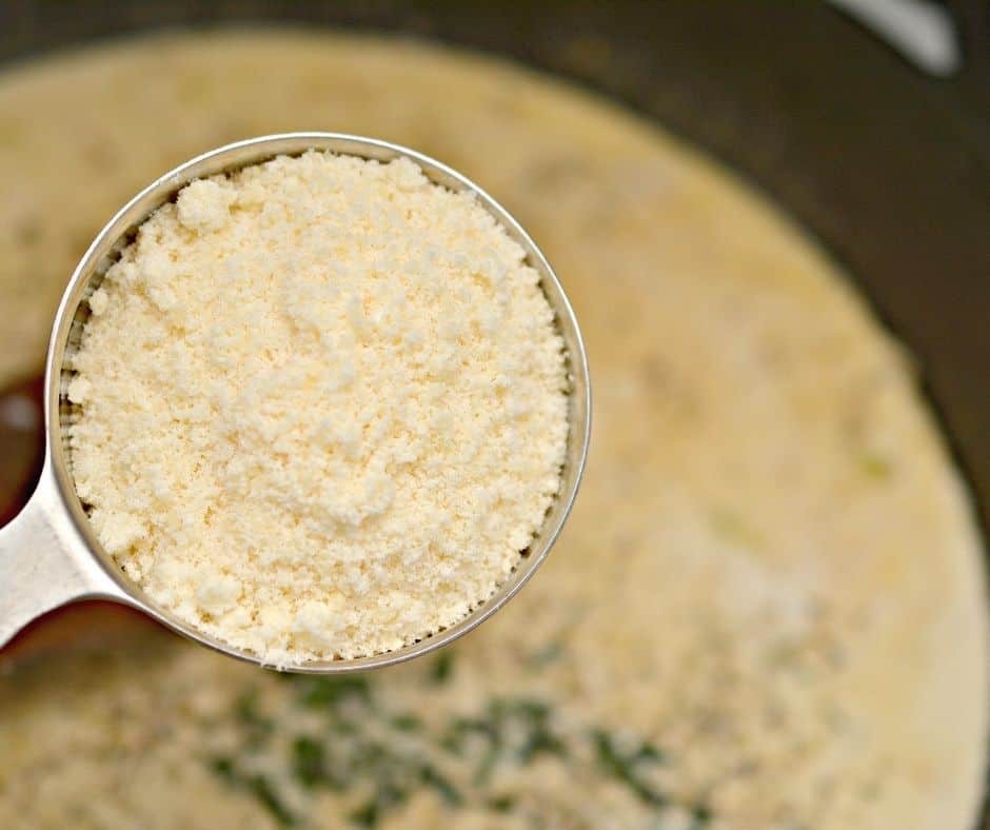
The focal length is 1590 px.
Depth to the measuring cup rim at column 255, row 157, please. About 18.6 cm
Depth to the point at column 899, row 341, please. About 27.9 cm
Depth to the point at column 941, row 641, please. About 26.8 cm
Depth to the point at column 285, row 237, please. About 17.9 cm
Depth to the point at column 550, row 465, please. About 18.5 cm
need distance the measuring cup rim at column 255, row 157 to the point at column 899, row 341 About 13.6 cm
